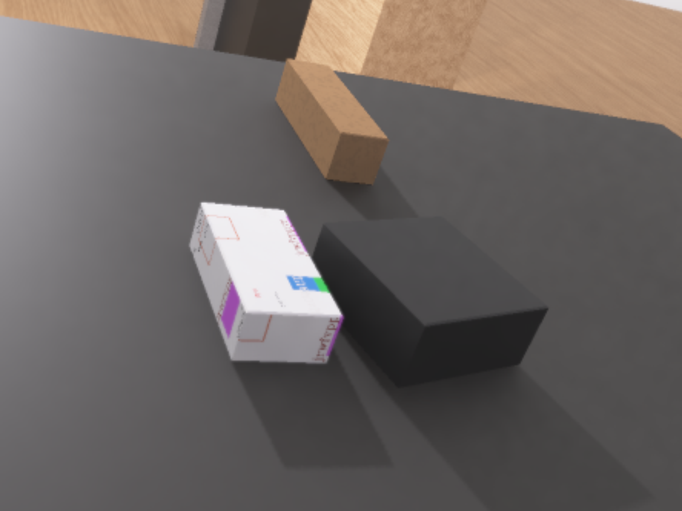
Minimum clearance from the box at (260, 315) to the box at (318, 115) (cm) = 10.6
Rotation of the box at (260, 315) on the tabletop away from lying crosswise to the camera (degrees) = 69
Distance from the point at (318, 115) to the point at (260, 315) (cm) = 23.1
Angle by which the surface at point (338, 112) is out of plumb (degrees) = 89
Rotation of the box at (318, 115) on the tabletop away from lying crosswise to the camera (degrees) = 70
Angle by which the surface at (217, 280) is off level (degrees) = 90
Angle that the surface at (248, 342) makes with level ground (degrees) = 90
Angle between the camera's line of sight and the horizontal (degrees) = 28
